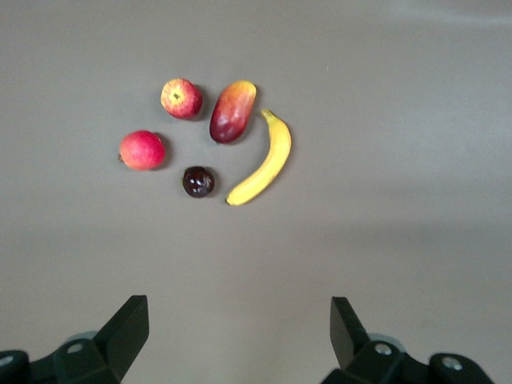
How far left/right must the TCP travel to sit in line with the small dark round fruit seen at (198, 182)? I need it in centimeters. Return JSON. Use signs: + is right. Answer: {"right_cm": -10.1}
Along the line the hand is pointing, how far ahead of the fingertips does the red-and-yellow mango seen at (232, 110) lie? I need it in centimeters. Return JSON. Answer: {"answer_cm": 39.3}
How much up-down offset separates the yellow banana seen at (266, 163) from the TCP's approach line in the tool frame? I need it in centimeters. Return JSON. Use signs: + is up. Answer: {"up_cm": 8.5}
